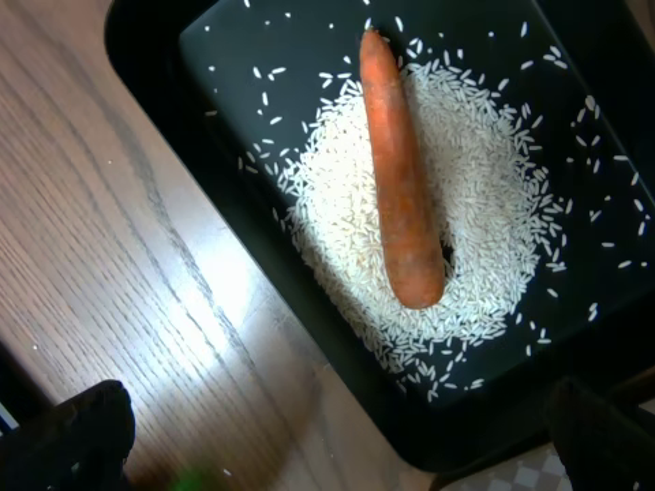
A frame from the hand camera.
does the spot at pixel (426, 378) exceed 4.9 inches in distance from the camera
yes
From the camera's point of view, is the spot at pixel (30, 302) or the spot at pixel (576, 239) farther away? Reply in plain English.
Of the spot at pixel (576, 239) and the spot at pixel (30, 302), the one sitting further away is the spot at pixel (30, 302).
Can you tell how far the spot at pixel (326, 310) is from the camera? A rough figure will do. Reply in plain English.
Measured from the camera, the spot at pixel (326, 310) is 10 inches away.
What depth does the camera see the spot at pixel (303, 153) at? A rough figure will do. Reply in plain English.
From the viewpoint of this photo, the spot at pixel (303, 153) is 9 inches away.
Say the depth of the spot at pixel (244, 319). A rough figure will do. Reply in plain English.
The image puts the spot at pixel (244, 319) at a depth of 10 inches.
how far away is the spot at pixel (70, 117) from the camera in this shot
A rough figure will do. Reply in plain English.
From the lens, the spot at pixel (70, 117) is about 10 inches away.
